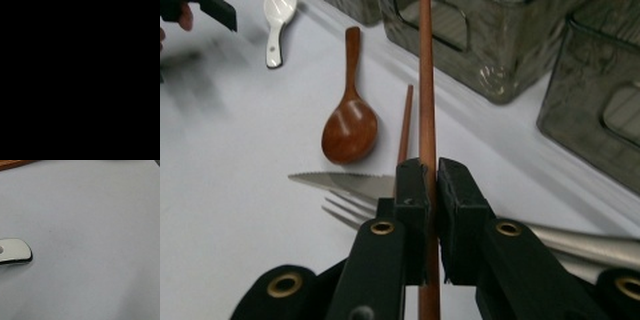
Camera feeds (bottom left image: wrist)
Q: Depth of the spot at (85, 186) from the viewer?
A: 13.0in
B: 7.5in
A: B
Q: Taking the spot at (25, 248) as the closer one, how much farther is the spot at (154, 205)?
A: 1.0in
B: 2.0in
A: B
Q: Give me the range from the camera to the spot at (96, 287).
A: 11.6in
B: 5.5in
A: B
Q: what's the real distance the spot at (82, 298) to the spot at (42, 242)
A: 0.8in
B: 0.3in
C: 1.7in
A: C
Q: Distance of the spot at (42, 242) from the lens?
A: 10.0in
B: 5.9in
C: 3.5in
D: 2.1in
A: B
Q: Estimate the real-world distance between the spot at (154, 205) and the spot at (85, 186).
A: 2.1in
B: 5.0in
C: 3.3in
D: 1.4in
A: A
